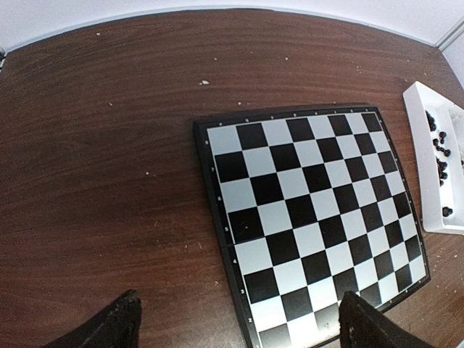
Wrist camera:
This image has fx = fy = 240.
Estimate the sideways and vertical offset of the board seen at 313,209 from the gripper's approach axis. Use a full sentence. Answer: The sideways and vertical offset from the gripper's axis to the board seen at 313,209 is 8.0cm to the right and 5.0cm down.
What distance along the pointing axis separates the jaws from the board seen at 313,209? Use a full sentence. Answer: For the fingertips to be even with the board seen at 313,209, the arm must advance 16.3cm.
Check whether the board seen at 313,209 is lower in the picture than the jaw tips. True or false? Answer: False.
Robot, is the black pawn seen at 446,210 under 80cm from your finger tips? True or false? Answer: True
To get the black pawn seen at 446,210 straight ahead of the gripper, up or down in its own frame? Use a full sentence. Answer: To aim directly at the black pawn seen at 446,210, the end effector must shift, in its own frame, down.
